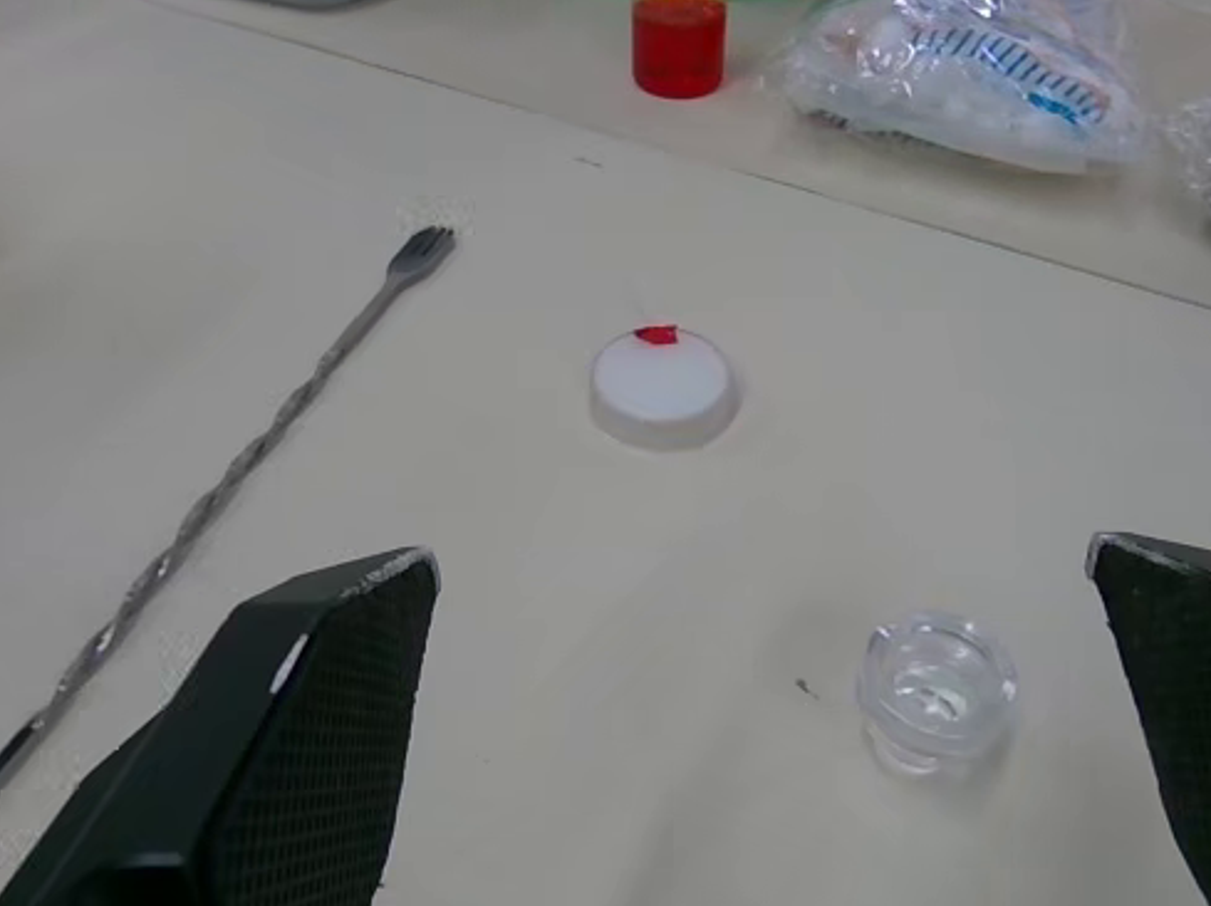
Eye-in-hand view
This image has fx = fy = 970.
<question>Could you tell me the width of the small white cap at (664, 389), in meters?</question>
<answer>0.038 meters</answer>
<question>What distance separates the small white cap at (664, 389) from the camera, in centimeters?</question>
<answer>25.3 centimeters</answer>
